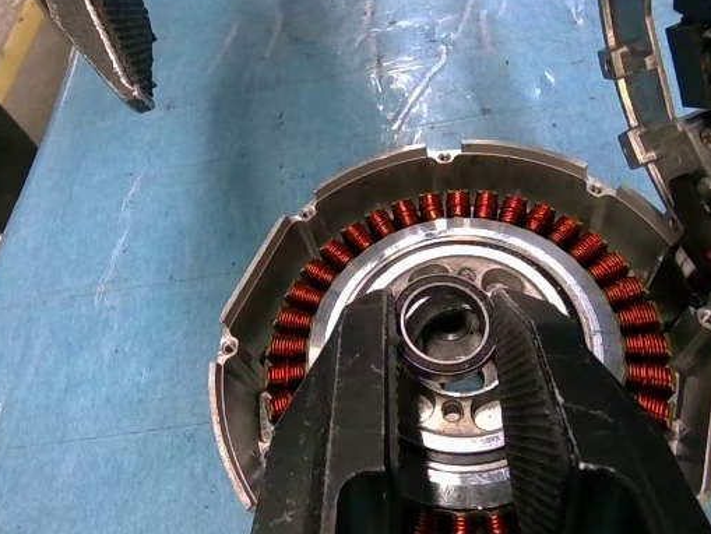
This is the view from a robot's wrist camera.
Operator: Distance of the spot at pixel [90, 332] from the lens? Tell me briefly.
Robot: Roughly 15.1 centimetres from the viewpoint.
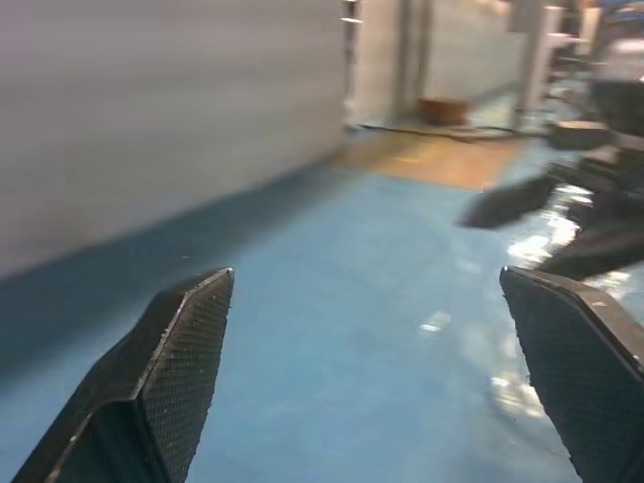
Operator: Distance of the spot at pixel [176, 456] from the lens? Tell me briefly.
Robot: Roughly 7.0 centimetres from the viewpoint.
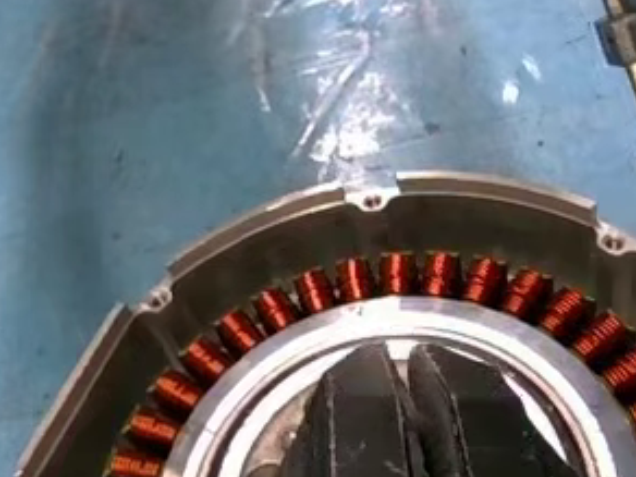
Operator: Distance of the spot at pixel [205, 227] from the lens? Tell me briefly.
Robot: Roughly 16.9 centimetres from the viewpoint.
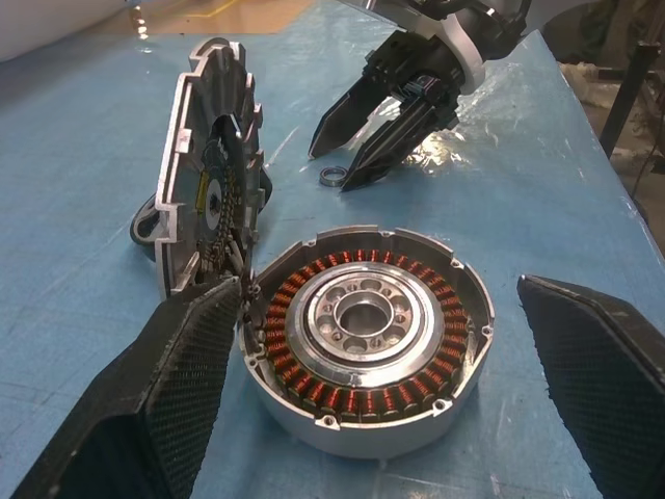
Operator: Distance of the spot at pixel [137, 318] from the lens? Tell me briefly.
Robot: Roughly 19.9 centimetres from the viewpoint.
